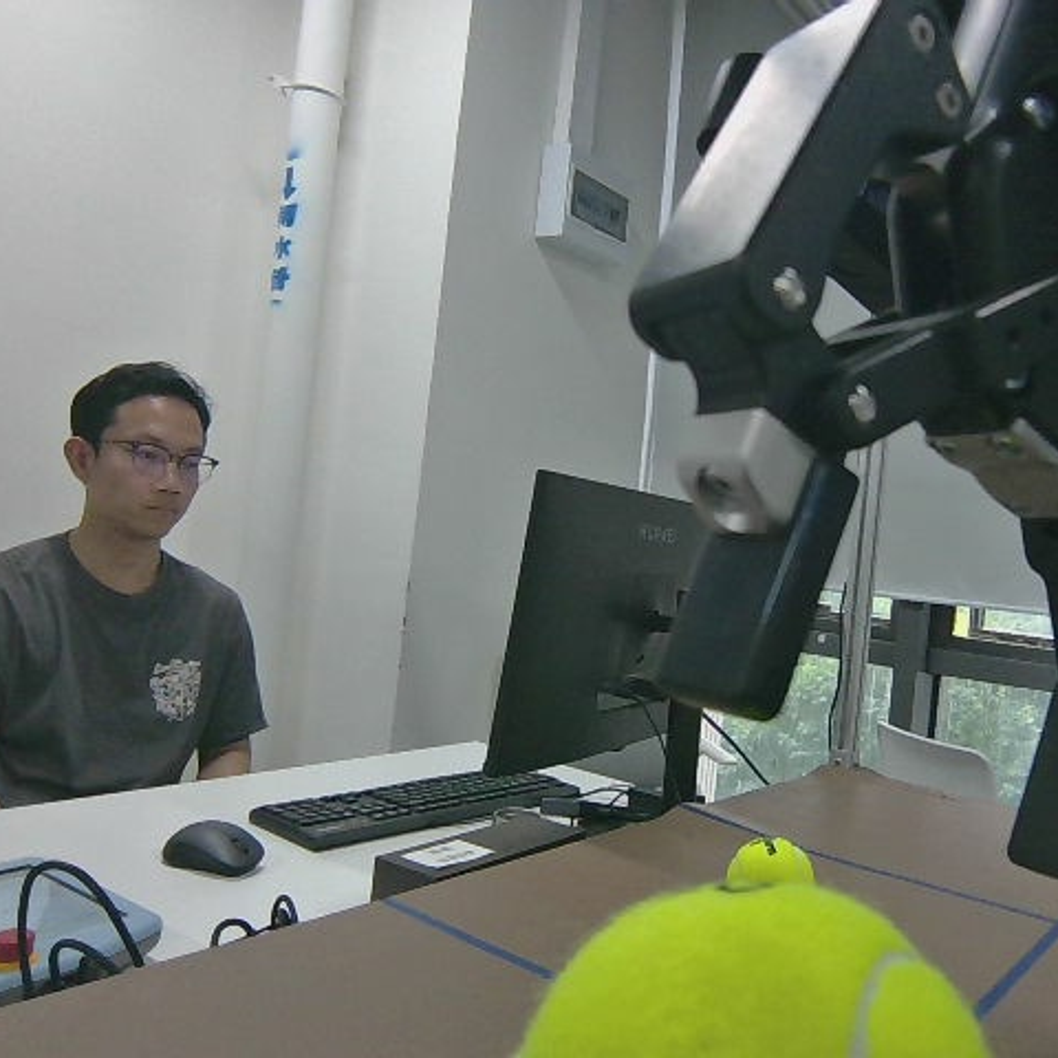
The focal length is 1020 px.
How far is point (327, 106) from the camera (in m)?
2.43
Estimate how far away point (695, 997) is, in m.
0.13
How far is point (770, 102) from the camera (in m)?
0.15
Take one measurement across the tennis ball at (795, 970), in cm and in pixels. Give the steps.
True size ≈ 5.5 cm
Endpoints: (563, 970), (937, 970)
Size in pixels = 937 - 563 = 374 px
